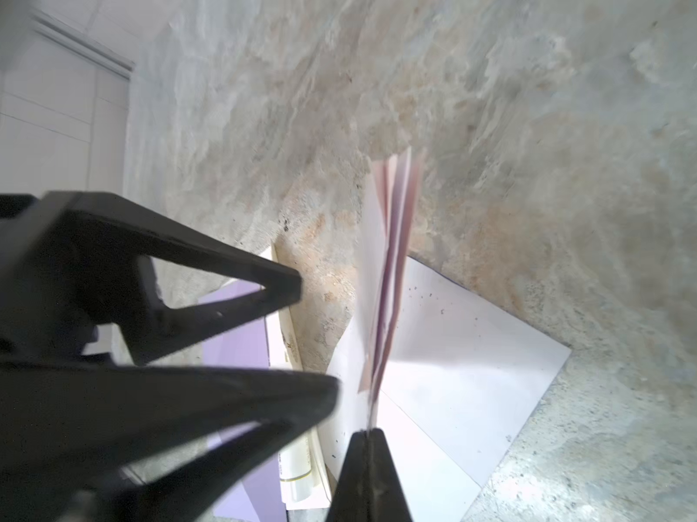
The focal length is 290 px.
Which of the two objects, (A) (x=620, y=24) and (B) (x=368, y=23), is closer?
(A) (x=620, y=24)

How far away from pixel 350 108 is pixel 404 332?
17.9 centimetres

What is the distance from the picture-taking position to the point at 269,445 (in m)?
0.087

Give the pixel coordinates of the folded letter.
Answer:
[385, 271]

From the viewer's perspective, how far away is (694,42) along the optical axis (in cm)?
13.0

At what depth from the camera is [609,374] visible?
0.130 metres

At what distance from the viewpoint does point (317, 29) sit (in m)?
0.294

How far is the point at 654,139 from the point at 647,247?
0.153 feet

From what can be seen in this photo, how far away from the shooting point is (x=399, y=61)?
22.9 centimetres

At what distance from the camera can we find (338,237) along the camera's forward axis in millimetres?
247

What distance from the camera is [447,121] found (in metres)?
0.198

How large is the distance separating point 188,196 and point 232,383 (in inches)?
16.86

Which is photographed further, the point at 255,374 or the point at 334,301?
the point at 334,301

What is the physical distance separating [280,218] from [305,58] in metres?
0.147

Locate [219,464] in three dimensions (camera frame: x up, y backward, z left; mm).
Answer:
(-55, -83, 37)

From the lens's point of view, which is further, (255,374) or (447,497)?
(447,497)

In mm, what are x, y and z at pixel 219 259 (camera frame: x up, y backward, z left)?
(0, -114, 48)

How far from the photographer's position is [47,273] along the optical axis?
3.31 inches
